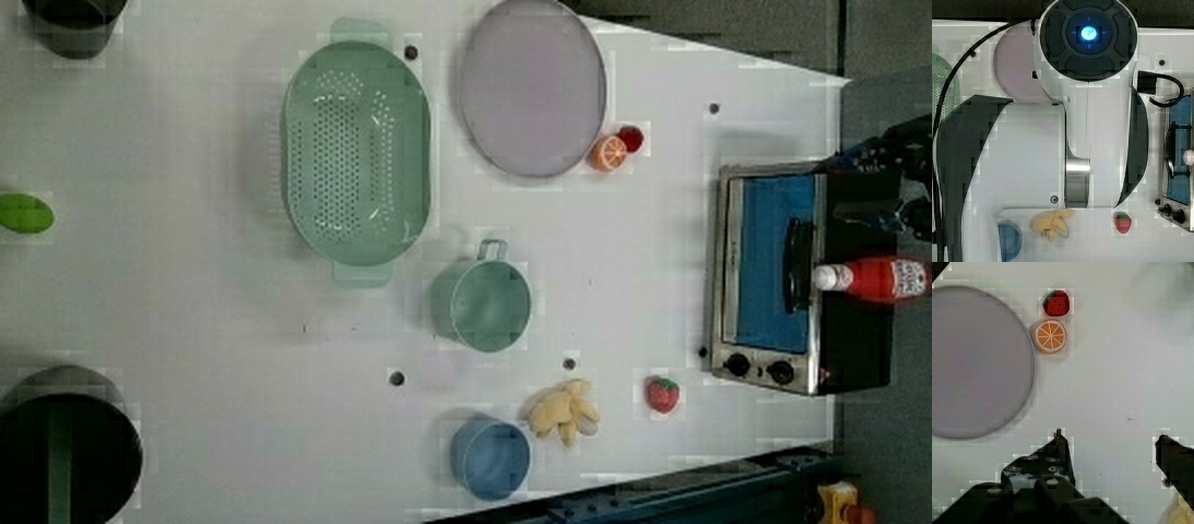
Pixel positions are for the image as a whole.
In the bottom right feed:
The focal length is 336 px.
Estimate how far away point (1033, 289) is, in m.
0.517
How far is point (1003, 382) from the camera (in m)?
0.514
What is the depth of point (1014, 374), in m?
0.514
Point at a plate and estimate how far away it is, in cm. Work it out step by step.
Pixel: (957, 361)
Edge pixels: (957, 286), (957, 438)
Span in the image = 438 - 286 = 152 px
True span: about 22.8 cm
Depth = focal length * true span / span in the image = 336 * 22.8 / 152 = 50.4 cm
